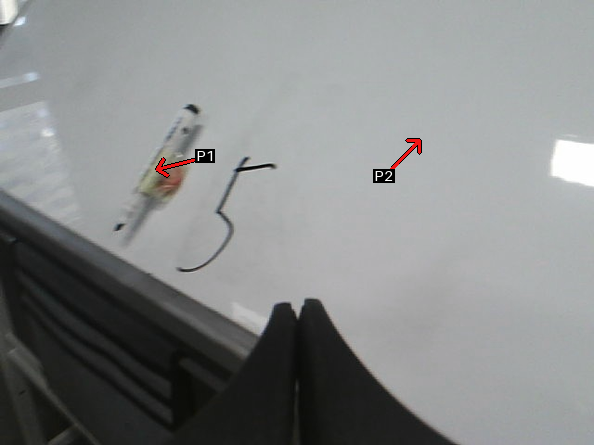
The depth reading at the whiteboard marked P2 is 32.4 cm.
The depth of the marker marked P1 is 42.3 cm.
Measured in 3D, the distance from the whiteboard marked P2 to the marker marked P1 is 23.9 cm.
